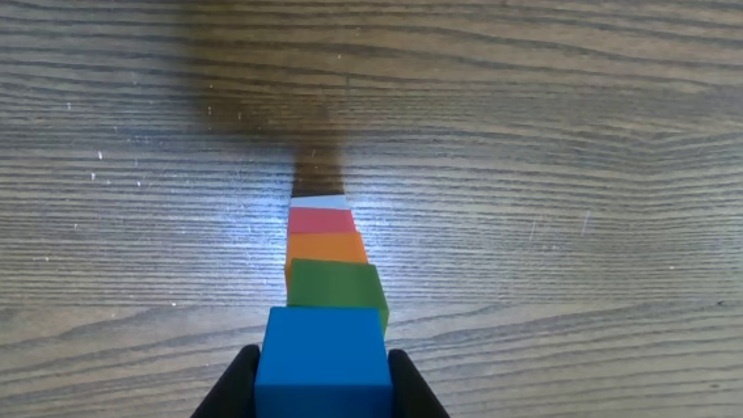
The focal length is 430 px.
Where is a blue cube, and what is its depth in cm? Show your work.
Position in the image: (321, 385)
Endpoints: (254, 389), (391, 389)
Size in pixels = 391 − 254 = 137 px
Actual size ≈ 2.5 cm
Distance from the camera = focal length × actual size ÷ size in pixels = 430 × 2.5 ÷ 137 = 7.8 cm
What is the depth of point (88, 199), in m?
0.201
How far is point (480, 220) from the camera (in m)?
0.211
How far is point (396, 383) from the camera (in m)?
0.081
